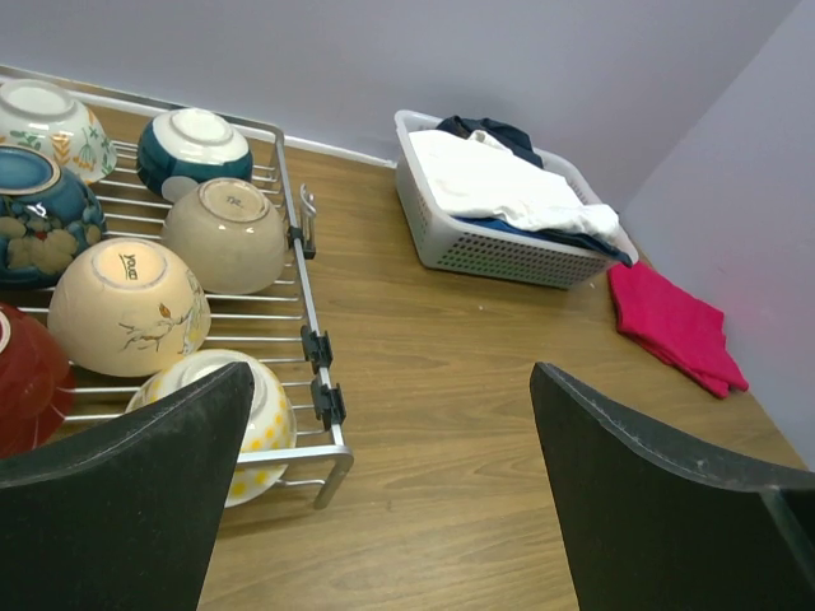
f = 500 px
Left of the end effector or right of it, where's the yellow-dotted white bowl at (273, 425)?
left
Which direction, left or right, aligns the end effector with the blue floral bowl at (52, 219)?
left
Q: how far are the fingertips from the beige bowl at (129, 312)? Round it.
approximately 27 cm
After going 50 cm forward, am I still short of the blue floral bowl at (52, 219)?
no
